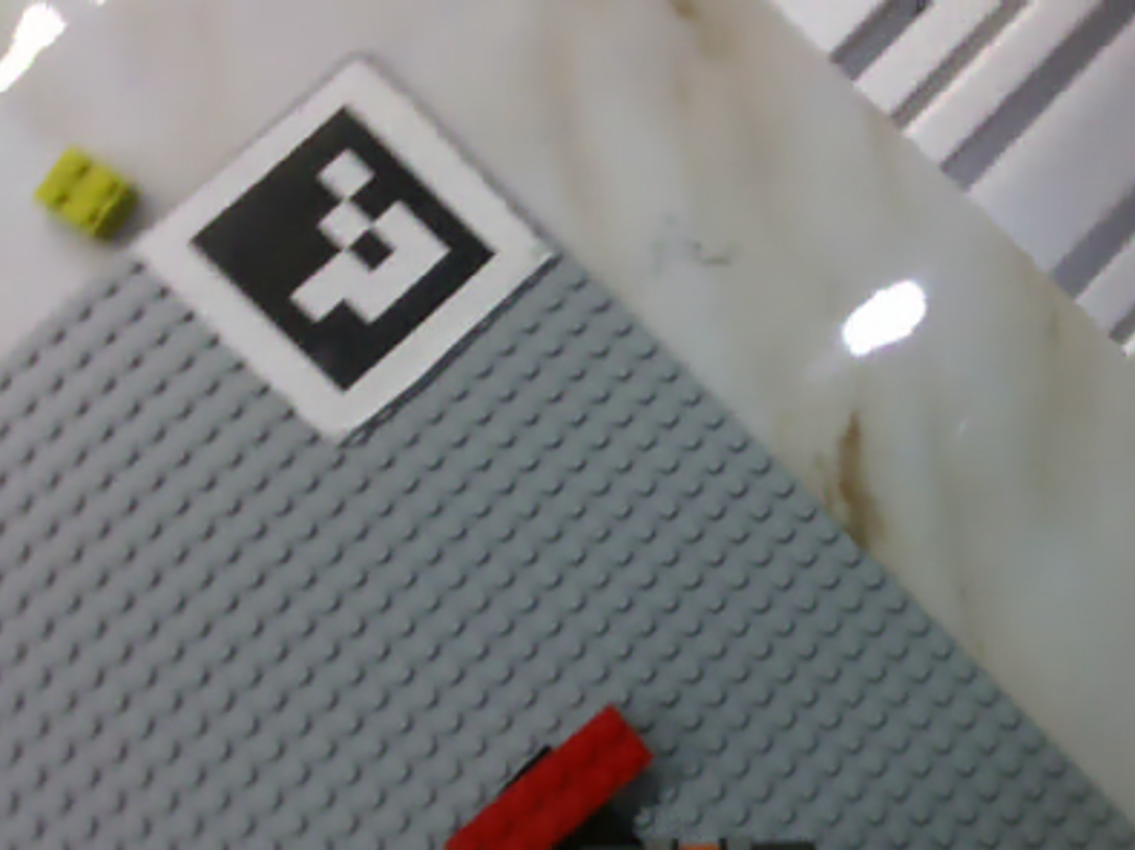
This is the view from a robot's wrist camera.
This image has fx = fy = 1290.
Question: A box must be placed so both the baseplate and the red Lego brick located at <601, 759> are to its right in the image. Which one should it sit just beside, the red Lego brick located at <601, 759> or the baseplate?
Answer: the baseplate

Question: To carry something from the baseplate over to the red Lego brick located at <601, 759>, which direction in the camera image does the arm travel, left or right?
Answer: right

